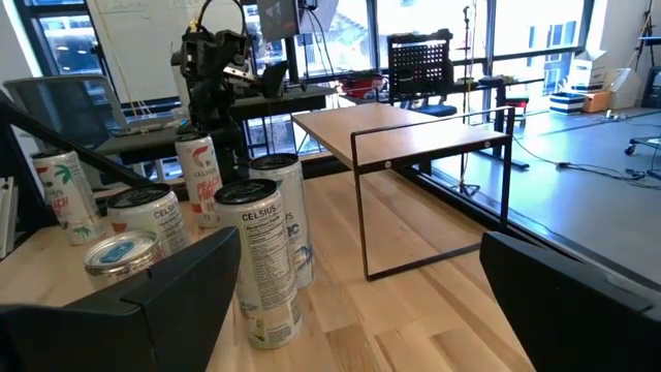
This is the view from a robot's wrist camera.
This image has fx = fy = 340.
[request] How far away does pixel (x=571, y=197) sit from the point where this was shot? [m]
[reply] 2.44 m.
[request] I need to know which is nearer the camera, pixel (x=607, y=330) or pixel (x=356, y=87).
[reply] Pixel (x=607, y=330).
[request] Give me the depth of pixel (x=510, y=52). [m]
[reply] 4.46 m.
